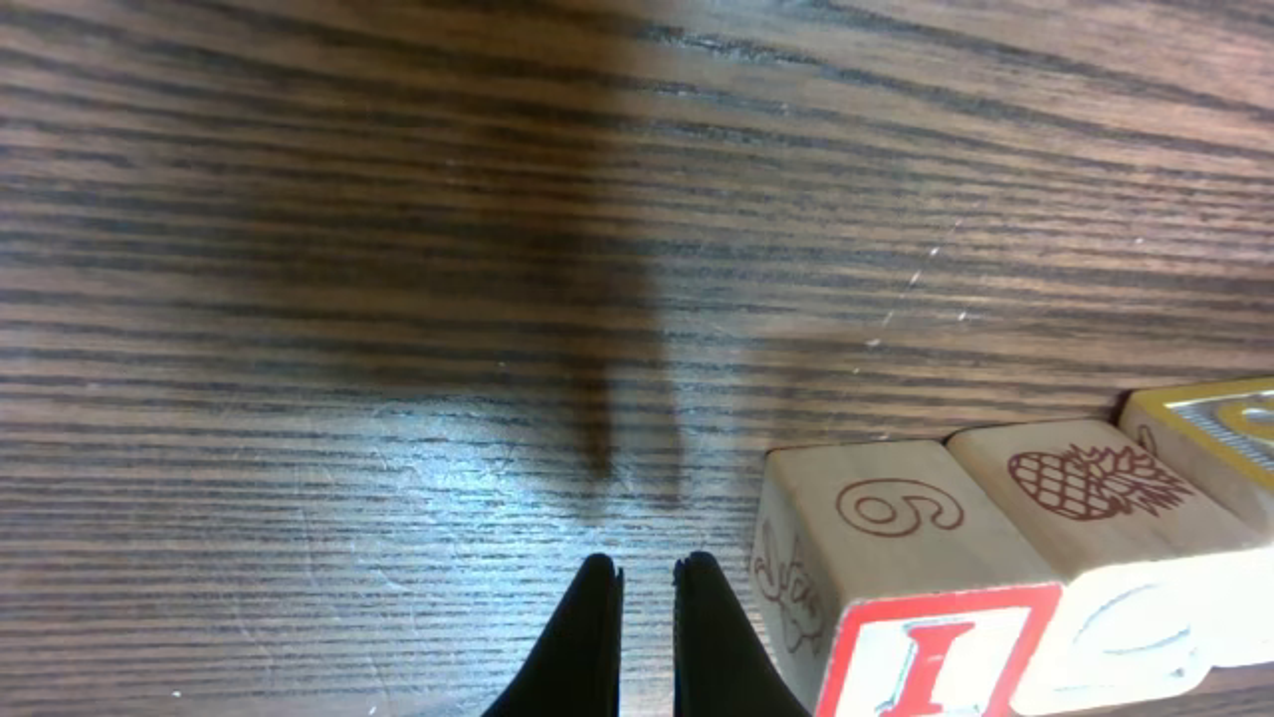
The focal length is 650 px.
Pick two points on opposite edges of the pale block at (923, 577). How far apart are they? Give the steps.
Real size ≈ 4.3 cm
Edges: (753, 581), (1054, 575)
Size in pixels = √((1054 - 753)² + (581 - 575)²) = 301 px
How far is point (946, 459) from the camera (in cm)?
10.1
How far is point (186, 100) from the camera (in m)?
0.07
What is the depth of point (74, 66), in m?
0.07
